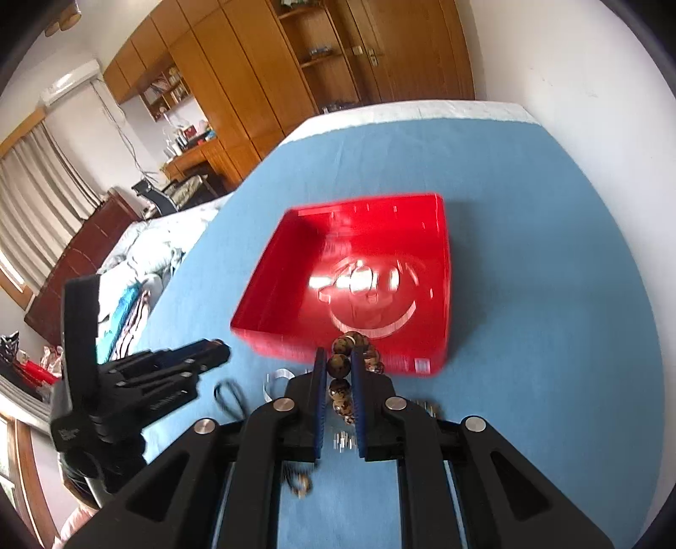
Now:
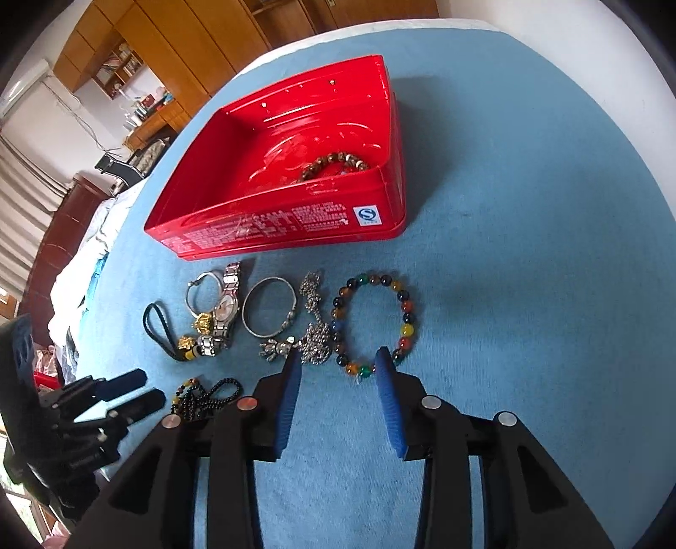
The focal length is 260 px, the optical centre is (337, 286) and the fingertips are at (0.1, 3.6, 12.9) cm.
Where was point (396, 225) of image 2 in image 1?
[438, 368]
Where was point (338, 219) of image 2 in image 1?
[400, 364]
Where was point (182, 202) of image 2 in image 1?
[258, 303]
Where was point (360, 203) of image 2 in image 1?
[419, 356]
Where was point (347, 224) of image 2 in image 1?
[407, 370]
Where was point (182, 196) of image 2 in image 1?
[258, 297]
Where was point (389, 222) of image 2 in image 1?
[434, 368]
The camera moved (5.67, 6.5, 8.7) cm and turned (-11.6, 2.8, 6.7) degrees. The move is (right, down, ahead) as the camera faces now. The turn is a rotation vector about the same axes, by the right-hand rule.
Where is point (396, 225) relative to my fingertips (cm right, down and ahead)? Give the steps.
In image 1: (438, 368)
Lens distortion: too large to triangulate
Depth ≈ 17.2 cm
Right of the camera ≈ 4.1 cm
Down from the camera ≈ -4.2 cm
From the fingertips = (right, down, depth) - fingertips = (4.1, -4.2, 17.2) - (0.1, 3.6, 12.9) = (4.0, -7.8, 4.3) cm
Is that point where the fingertips would close? no
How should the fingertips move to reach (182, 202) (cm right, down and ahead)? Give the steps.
In image 1: (258, 303)
Lens distortion: too large to triangulate
Depth ≈ 25.6 cm
Right of the camera ≈ -18.3 cm
Down from the camera ≈ -10.0 cm
From the fingertips = (right, down, depth) - fingertips = (-18.3, -10.0, 25.6) - (0.1, 3.6, 12.9) = (-18.4, -13.6, 12.7) cm
Is that point where the fingertips would close? no
